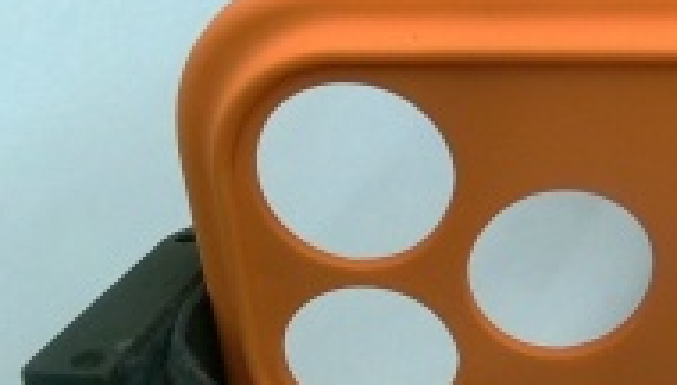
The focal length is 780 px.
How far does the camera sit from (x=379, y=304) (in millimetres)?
272

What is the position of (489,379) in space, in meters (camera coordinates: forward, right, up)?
(0.070, 0.014, -0.017)

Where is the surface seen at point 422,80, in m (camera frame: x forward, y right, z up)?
(0.063, 0.007, 0.009)

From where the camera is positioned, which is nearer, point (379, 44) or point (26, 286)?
point (379, 44)

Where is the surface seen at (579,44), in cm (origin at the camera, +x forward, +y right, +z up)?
(5.9, 1.9, 1.2)

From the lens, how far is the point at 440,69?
0.203ft

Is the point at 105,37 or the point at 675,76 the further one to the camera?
the point at 105,37

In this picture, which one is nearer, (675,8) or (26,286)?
(675,8)

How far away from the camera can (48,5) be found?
1.145 feet

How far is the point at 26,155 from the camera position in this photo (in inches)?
11.93

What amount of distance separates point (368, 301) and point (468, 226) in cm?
20.8

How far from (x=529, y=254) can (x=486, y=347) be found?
0.742 ft

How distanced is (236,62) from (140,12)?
0.302 metres

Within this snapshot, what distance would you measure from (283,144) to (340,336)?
0.086 m

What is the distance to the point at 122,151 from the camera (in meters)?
0.307

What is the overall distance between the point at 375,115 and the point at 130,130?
0.308 ft

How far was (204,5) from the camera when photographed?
1.170 feet

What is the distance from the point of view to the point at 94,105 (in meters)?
0.319

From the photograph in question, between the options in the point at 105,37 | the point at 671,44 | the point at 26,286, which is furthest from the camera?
the point at 105,37

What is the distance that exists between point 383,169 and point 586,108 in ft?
0.811

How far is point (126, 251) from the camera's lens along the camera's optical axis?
0.924ft

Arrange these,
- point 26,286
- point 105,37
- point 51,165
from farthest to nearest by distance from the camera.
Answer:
point 105,37 → point 51,165 → point 26,286

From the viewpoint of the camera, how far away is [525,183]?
0.065 meters
